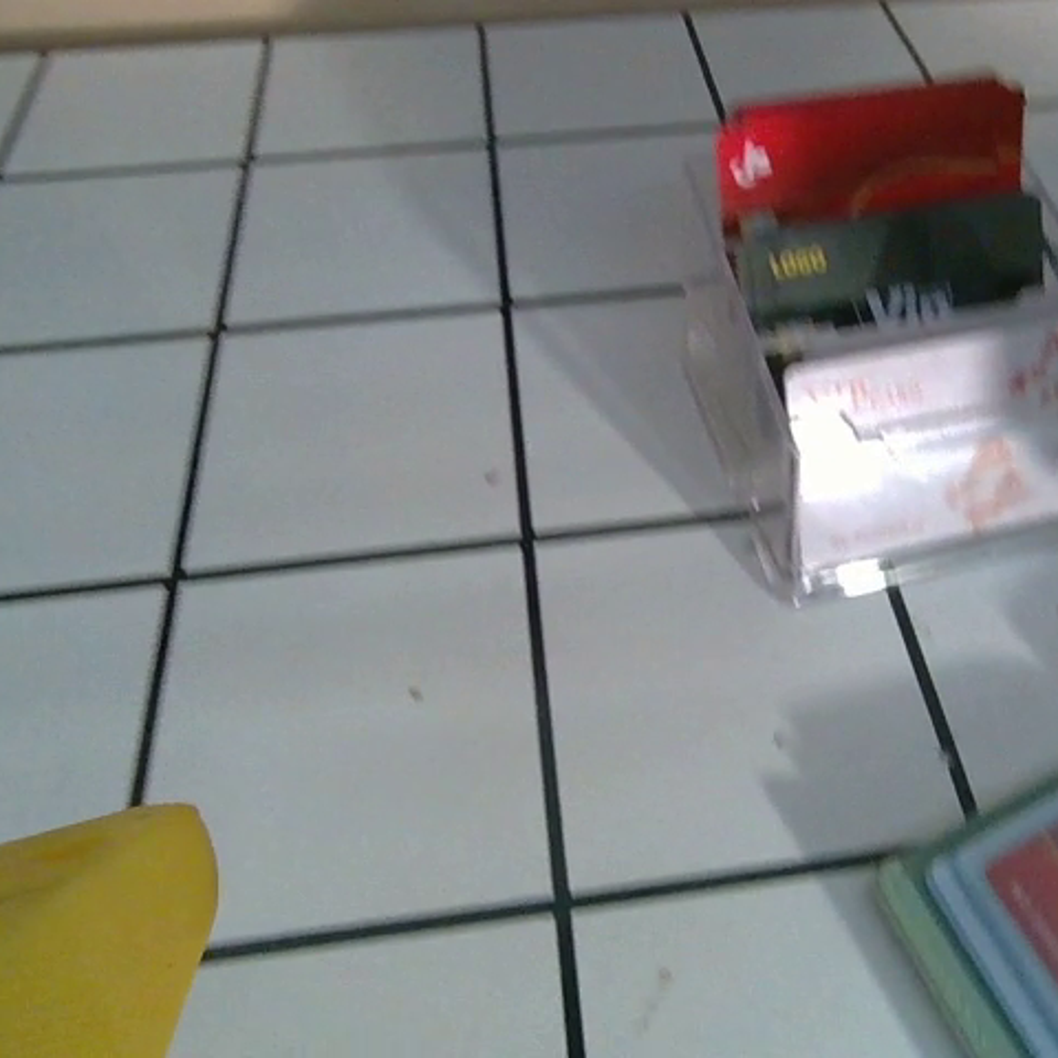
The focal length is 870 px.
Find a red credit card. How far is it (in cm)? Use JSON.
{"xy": [913, 144], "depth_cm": 24.7}
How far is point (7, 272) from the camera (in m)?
0.316
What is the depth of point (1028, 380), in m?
0.232
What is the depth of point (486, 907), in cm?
19.6
